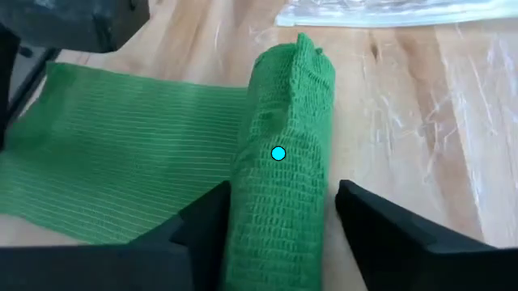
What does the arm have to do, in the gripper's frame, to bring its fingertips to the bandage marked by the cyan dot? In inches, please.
0.2 inches left, 0.8 inches up and 0.4 inches back
